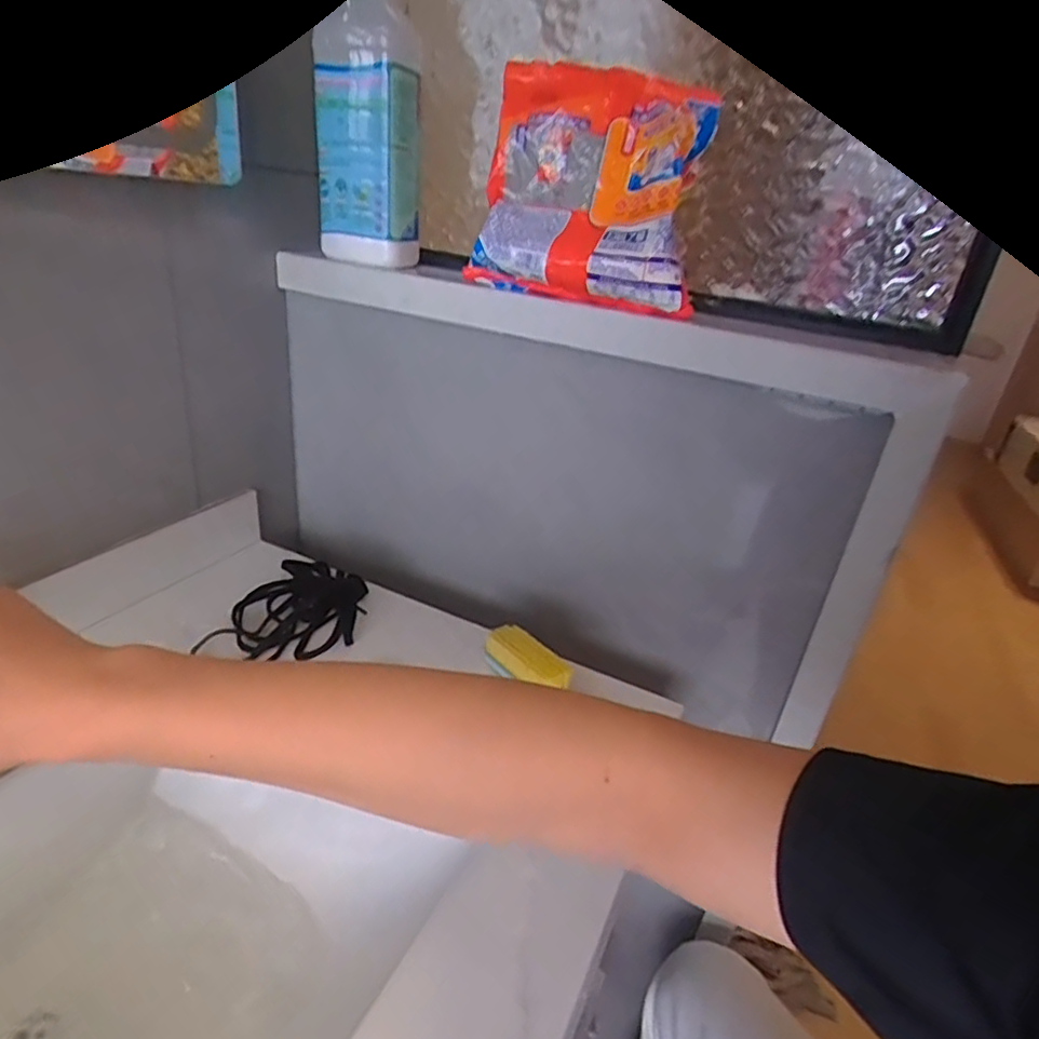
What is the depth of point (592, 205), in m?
0.49
